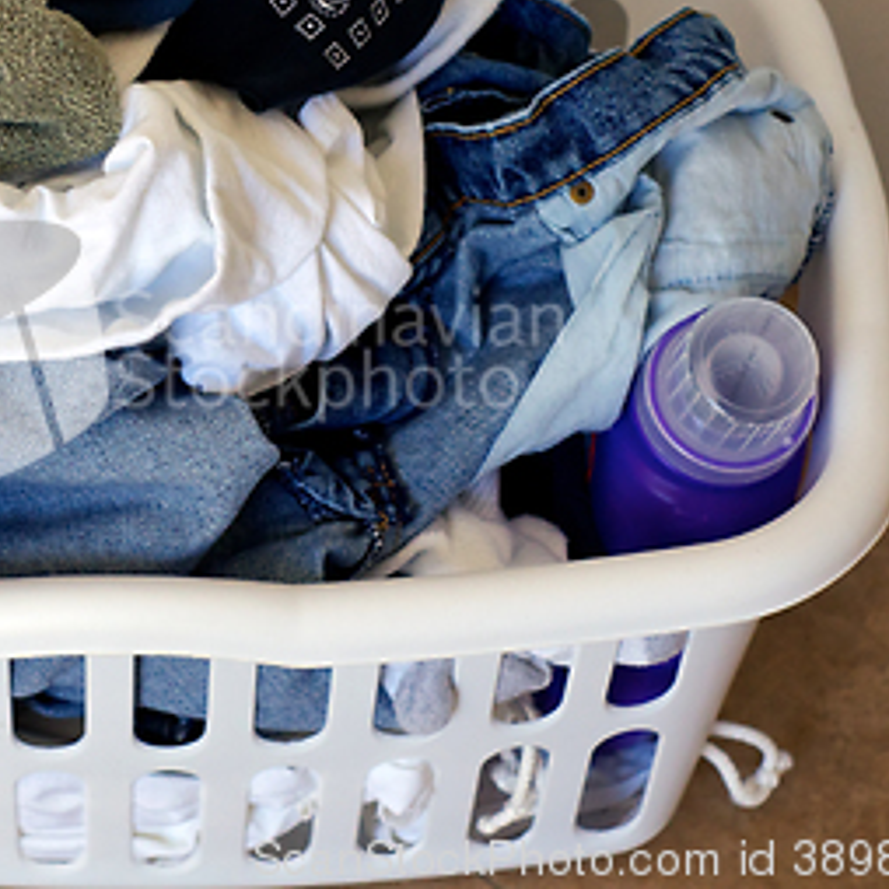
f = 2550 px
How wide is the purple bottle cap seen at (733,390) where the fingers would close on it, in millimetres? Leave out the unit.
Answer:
65
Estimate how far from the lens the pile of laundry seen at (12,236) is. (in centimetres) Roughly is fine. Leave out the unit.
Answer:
91
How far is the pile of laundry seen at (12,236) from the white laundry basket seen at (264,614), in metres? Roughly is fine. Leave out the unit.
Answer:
0.16
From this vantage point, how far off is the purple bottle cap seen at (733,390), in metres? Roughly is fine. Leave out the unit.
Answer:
0.97
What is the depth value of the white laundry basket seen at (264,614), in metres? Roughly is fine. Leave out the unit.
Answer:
0.91
